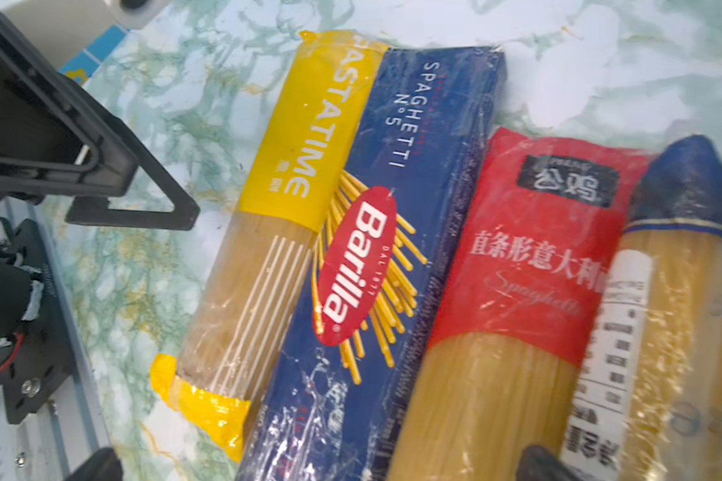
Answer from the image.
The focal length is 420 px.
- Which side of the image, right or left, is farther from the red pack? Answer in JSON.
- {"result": "left"}
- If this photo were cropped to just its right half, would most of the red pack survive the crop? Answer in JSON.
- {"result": "yes"}
